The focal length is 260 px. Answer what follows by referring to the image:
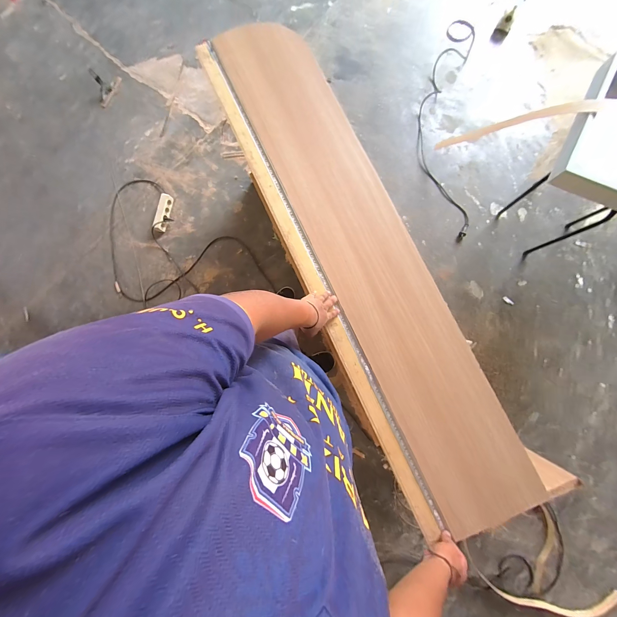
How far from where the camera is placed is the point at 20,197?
161.5 centimetres

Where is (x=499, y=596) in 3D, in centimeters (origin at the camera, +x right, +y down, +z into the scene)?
(85.7, 129.4, 117.9)

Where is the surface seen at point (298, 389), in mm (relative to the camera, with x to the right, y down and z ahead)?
(-13, 98, 316)

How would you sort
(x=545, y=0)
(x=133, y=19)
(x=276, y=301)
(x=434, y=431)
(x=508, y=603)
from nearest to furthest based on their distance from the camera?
1. (x=276, y=301)
2. (x=434, y=431)
3. (x=508, y=603)
4. (x=545, y=0)
5. (x=133, y=19)

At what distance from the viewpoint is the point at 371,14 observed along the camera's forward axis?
5.139ft

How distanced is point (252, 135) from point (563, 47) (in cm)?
182.3

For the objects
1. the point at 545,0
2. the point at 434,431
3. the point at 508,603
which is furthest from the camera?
the point at 545,0

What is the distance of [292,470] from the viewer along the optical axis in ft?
0.561

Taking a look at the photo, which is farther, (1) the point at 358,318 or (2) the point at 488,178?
(2) the point at 488,178

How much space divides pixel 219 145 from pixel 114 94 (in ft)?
2.600

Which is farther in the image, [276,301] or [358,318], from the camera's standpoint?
[358,318]

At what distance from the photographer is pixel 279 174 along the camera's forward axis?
740 millimetres

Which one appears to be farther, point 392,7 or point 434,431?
point 392,7

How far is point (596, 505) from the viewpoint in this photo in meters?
1.135

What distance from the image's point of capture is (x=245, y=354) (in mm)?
261

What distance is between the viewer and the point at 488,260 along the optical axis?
4.333 feet

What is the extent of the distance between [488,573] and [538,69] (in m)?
2.500

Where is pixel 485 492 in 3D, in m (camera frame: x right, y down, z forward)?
(0.410, 0.426, 0.607)

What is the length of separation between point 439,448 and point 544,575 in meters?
1.221

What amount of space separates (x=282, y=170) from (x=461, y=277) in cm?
107.0

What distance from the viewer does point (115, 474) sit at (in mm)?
99

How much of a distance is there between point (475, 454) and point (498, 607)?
1.219 meters

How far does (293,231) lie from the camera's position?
708 mm
